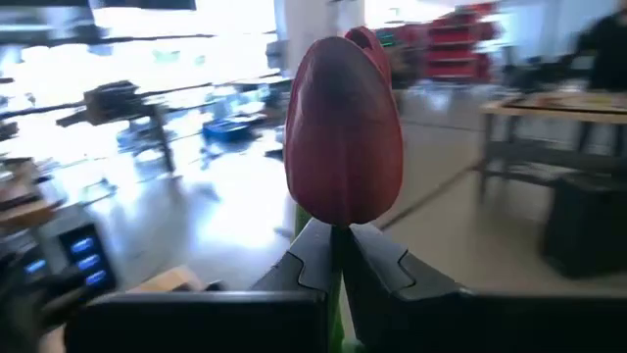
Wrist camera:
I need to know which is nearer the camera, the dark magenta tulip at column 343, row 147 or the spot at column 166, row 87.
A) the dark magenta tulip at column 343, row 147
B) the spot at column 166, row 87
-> A
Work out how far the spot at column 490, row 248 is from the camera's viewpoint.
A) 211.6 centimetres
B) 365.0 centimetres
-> A
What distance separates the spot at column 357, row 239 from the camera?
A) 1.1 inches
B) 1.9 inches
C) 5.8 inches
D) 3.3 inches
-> D
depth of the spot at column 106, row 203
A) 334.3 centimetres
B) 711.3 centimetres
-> A
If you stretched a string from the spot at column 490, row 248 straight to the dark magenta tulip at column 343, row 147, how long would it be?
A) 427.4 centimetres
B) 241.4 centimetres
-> B
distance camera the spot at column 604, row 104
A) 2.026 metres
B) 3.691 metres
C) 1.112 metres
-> A
